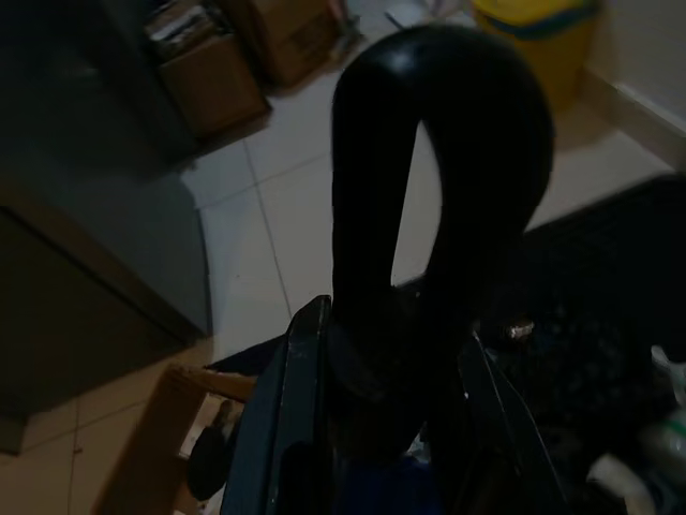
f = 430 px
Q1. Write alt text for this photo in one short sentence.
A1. A dim view past a gripper's dark jaws and a black loop-shaped object, with cardboard boxes and a yellow container in the background.

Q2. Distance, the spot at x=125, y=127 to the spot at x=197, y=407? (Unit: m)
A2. 0.599 m

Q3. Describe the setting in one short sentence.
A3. It is a dimly lit, cluttered indoor space with a pale tiled floor.

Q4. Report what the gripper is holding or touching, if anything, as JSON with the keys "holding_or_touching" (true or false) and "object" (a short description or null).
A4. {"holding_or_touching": true, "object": "black loop-shaped object, like a handle"}

